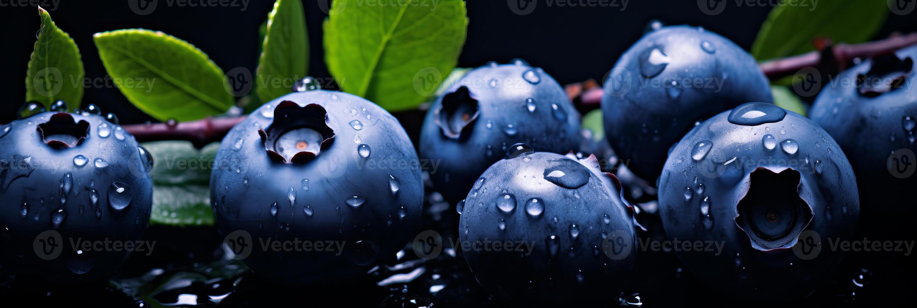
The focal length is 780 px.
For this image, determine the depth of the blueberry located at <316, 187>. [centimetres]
5.5 centimetres.
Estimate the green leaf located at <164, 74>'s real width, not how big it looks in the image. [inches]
0.3 inches.
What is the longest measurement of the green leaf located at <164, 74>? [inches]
0.6 inches.
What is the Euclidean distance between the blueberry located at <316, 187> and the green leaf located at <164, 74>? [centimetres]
2.5 centimetres.
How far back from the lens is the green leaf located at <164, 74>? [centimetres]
7.1 centimetres.
